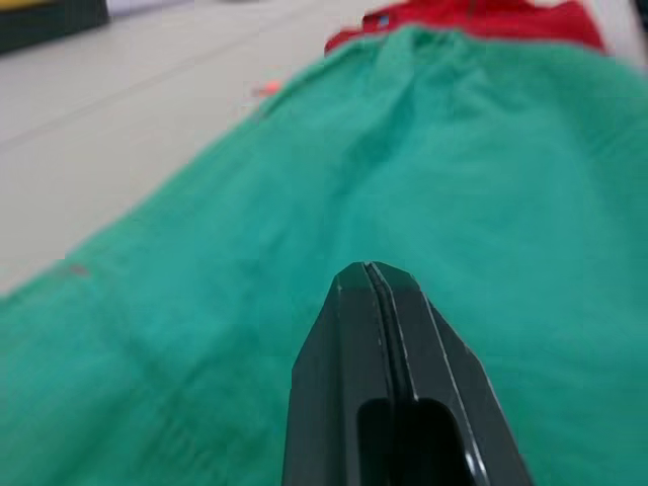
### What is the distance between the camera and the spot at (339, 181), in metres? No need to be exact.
0.14 metres

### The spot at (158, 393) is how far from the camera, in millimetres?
81 millimetres

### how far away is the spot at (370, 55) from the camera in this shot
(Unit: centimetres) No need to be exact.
23 centimetres

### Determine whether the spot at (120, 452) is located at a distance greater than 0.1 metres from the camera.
No

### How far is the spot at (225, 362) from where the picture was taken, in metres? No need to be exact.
0.09 metres

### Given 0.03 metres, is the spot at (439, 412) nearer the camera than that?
No

